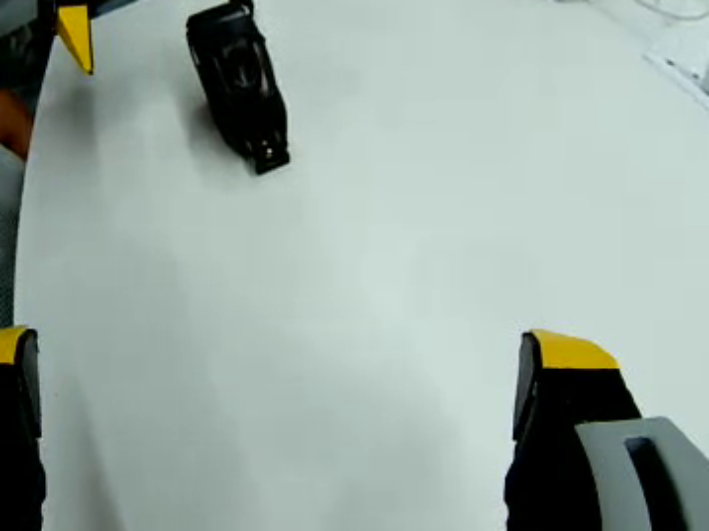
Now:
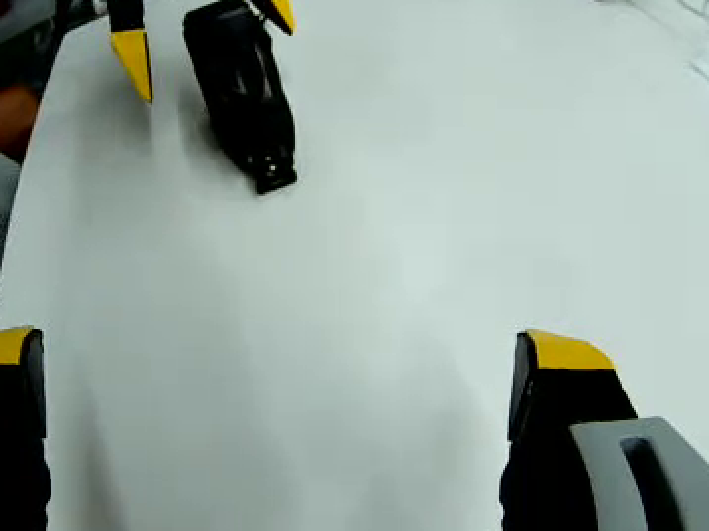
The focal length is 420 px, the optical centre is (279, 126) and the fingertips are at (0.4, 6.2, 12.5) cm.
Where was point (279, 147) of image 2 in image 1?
[274, 132]
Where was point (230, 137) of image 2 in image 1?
[230, 125]
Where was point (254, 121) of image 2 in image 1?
[252, 110]
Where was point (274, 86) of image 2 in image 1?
[269, 79]
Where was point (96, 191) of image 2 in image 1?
[102, 180]
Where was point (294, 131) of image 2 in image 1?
[286, 118]
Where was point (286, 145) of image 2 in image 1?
[280, 131]
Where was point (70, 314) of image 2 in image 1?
[70, 311]
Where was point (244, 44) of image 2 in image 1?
[243, 43]
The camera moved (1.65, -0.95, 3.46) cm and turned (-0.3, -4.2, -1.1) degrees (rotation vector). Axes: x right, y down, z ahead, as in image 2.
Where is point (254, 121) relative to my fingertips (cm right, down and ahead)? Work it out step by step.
Match in image 1: (252, 110)
Lens distortion: small
With the camera's turn undone = (252, 110) rotated by (0.3, 4.2, 1.1) degrees = (283, 108)
Shift in x = 283 - 254 = 29 px
Pixels from centre = 283 - 279 = 4 px
Depth = (focal length · move right - pixels from centre · move ahead) / shift = (420 · 1.65 - 4 · 3.46) / 29 = (693 - 13.84) / 29 = 679.16 / 29 = 23.4 cm
Right of the camera = (x - centre x) · depth / focal length = (254 - 279) · 23.4 / 420 = -1.4 cm
Down from the camera = (y - centre y) · depth / focal length = (121 - 126) · 23.4 / 420 = -0.3 cm
From the fingertips = (right, down, depth) - fingertips = (-1.4, -0.3, 23.4) - (0.4, 6.2, 12.5) = (-1.8, -6.5, 10.9) cm
Between the fingers? no
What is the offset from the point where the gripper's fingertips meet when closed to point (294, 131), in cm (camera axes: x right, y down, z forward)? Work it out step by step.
Match in image 1: (286, 118)
Lens distortion: small
With the camera's turn undone = (286, 118) rotated by (0.3, 4.2, 1.1) degrees = (317, 116)
Shift in x = 317 - 294 = 23 px
Pixels from centre = 317 - 279 = 38 px
Depth = (focal length · move right - pixels from centre · move ahead) / shift = (420 · 1.65 - 38 · 3.46) / 23 = (693 - 131.48) / 23 = 561.52 / 23 = 24.4 cm
Right of the camera = (x - centre x) · depth / focal length = (294 - 279) · 24.4 / 420 = 0.9 cm
Down from the camera = (y - centre y) · depth / focal length = (131 - 126) · 24.4 / 420 = 0.3 cm
From the fingertips = (right, down, depth) - fingertips = (0.9, 0.3, 24.4) - (0.4, 6.2, 12.5) = (0.5, -5.9, 11.9) cm
Between the fingers? no
